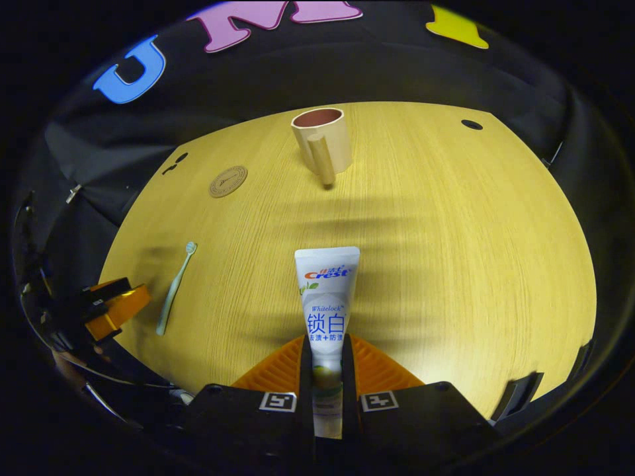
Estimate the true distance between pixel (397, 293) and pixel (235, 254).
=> 218mm.
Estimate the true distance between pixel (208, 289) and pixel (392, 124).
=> 485mm.
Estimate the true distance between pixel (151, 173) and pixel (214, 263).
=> 800mm.
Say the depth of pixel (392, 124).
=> 375mm.
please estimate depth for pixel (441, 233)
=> 225mm.
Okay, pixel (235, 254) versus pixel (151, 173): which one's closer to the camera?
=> Pixel (235, 254).
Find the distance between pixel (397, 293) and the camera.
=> 204mm.
